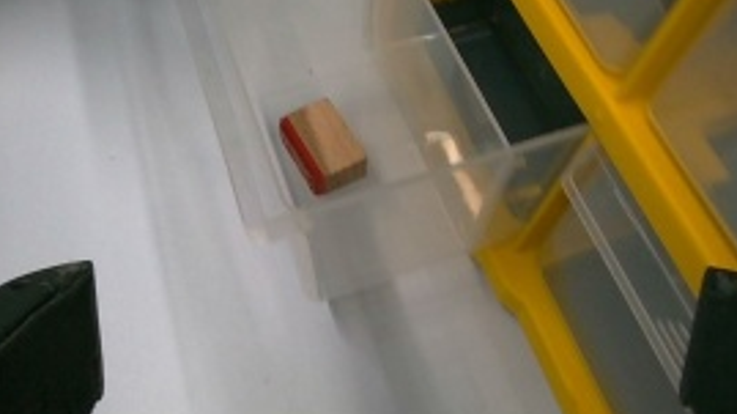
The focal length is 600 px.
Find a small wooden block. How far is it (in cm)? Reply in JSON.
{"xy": [324, 149], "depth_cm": 24.9}
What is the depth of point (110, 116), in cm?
30.0
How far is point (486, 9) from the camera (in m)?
0.285
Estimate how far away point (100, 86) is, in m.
0.308
